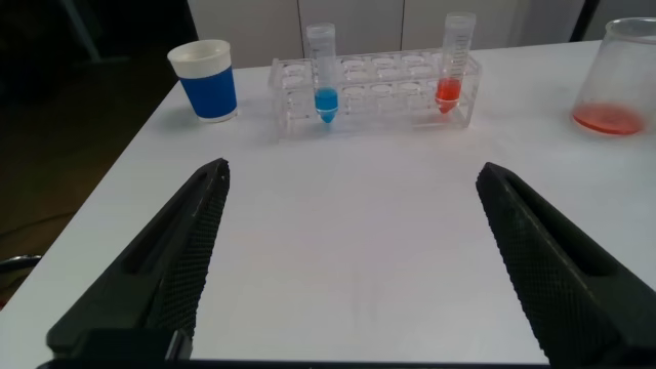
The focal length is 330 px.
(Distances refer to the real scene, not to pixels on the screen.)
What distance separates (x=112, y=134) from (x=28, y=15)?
1.392 m

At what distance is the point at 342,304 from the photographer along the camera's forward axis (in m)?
0.243

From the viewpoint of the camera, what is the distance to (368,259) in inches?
10.68

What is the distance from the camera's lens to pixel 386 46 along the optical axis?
1.336 m

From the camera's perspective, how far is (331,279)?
0.854 feet

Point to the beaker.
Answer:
(620, 71)

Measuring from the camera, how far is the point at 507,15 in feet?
3.354

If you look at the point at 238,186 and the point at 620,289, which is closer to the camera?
the point at 620,289

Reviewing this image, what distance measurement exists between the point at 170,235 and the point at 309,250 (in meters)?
0.206

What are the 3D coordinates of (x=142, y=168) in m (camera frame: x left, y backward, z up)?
(0.214, -0.394, 0.017)

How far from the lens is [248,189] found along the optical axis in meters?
0.351

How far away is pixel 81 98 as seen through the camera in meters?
2.343

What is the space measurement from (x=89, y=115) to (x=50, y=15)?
3.689 ft

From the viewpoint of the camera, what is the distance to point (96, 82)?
253.8cm

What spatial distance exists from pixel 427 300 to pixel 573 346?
0.178 metres

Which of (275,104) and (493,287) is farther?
(275,104)

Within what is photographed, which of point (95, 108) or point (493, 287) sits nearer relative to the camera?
point (493, 287)

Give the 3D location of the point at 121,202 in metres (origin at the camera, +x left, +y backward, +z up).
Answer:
(0.213, -0.349, -0.020)

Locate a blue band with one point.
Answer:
(208, 79)
